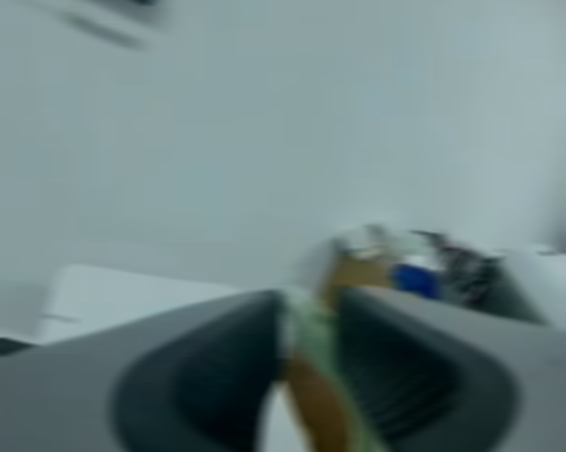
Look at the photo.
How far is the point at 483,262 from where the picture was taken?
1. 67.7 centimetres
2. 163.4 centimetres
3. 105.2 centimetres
1. 67.7 centimetres

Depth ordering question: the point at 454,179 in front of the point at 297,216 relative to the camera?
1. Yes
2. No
2. No

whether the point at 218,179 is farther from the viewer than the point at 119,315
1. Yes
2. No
1. Yes

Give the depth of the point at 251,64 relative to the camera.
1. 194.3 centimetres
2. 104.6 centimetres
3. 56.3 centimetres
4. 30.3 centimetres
3. 56.3 centimetres

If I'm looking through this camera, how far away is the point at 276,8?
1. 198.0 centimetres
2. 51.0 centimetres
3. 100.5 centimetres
2. 51.0 centimetres

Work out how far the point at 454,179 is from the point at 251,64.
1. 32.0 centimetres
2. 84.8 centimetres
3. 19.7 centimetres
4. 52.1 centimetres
2. 84.8 centimetres

